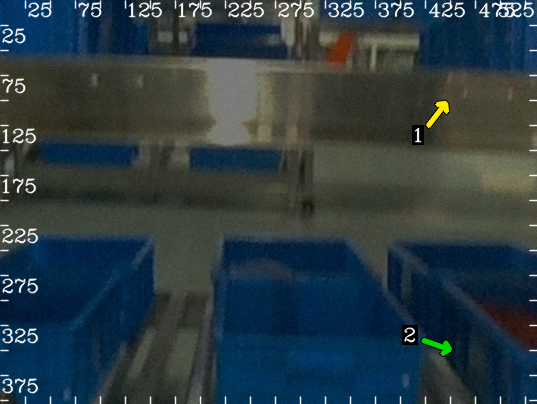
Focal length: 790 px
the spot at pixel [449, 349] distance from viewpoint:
5.1 feet
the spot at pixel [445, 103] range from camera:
3.4 feet
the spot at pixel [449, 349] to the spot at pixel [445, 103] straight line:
2.2 feet
